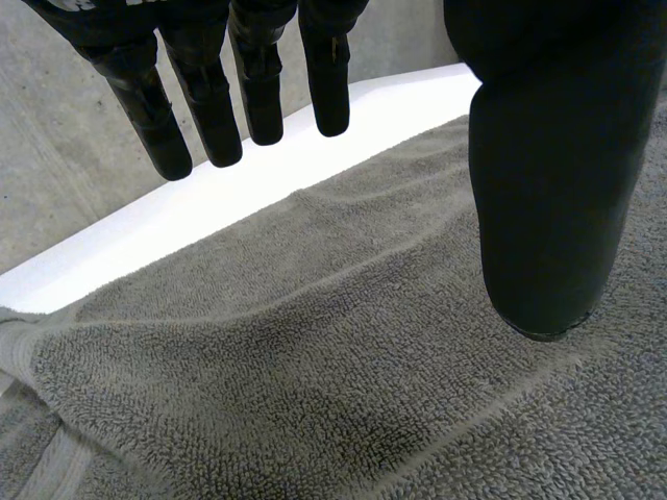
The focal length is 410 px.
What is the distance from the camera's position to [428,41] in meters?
1.167

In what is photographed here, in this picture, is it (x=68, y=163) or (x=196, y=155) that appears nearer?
(x=68, y=163)

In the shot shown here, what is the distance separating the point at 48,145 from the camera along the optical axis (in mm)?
585

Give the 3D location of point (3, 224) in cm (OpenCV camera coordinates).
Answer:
(-45.8, -4.0, 56.1)

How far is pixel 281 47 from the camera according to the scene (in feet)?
2.773

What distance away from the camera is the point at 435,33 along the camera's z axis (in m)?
1.178

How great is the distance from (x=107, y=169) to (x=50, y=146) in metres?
0.081

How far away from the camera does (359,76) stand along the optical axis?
100.7 cm

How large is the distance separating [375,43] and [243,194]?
0.693 metres

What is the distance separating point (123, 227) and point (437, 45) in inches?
41.04

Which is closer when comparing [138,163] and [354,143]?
[354,143]

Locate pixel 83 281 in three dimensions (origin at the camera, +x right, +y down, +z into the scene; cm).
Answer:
(-26.8, 3.0, 43.4)

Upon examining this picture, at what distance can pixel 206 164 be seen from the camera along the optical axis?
28.80 inches

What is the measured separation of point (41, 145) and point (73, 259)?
0.643ft

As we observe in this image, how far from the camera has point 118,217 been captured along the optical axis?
625mm

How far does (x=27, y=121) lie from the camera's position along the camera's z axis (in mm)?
562

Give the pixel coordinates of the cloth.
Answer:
(312, 364)

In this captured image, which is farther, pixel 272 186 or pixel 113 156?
pixel 113 156
